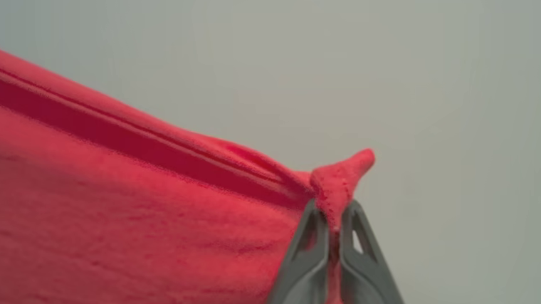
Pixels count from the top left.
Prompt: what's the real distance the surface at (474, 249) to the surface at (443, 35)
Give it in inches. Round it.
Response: 9 inches

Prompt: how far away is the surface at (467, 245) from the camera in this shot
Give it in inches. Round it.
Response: 13 inches

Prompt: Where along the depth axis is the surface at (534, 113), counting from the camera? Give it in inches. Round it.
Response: 12 inches

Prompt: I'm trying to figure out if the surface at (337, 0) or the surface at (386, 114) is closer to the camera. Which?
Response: The surface at (386, 114)

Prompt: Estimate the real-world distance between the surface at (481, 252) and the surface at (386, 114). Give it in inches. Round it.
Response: 7 inches

